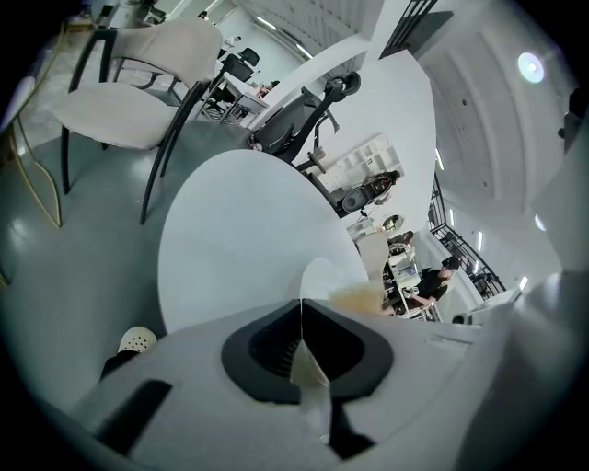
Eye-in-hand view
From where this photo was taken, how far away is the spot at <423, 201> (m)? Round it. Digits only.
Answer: 2.46
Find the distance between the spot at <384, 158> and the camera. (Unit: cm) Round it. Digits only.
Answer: 226
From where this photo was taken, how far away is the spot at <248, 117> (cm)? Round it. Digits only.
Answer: 168
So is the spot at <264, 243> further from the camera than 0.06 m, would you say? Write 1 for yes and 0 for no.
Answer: 1
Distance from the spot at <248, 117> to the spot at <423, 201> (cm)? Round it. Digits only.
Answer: 376
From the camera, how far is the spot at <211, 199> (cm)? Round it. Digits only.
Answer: 11
